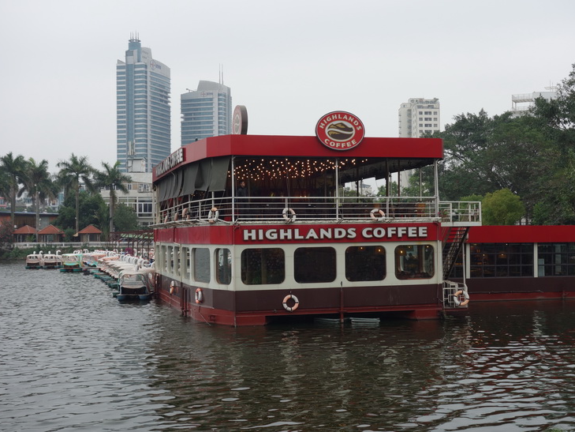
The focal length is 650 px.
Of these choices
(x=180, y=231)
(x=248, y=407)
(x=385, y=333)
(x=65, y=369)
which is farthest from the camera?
(x=180, y=231)

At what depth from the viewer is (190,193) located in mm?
34898

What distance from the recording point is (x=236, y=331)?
97.0ft

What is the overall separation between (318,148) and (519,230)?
17.7 meters

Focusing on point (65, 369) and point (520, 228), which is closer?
point (65, 369)

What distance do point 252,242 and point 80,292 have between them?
30303mm

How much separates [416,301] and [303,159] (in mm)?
9367

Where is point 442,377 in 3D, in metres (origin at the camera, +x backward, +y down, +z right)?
(-21.44, 5.39, 5.18)

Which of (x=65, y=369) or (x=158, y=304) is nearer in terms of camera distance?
(x=65, y=369)

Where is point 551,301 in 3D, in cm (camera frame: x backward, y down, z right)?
(-4147, 551, 1711)

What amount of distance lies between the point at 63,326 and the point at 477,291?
25.1 m

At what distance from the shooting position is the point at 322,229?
30.4m

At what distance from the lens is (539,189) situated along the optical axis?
68.3 metres

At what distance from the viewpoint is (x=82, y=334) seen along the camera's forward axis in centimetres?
3195

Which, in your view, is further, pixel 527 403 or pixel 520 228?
pixel 520 228

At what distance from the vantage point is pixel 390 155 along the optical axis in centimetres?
3227

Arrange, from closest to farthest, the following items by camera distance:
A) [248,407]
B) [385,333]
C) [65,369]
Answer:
[248,407] < [65,369] < [385,333]

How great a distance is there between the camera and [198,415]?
1773 centimetres

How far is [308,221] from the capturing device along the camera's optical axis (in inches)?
1201

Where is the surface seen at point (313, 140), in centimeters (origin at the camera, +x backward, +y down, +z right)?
(-3132, -368, 126)

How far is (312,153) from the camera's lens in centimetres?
3129

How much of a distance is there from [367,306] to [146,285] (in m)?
21.6

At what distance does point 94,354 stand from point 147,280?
22164 millimetres
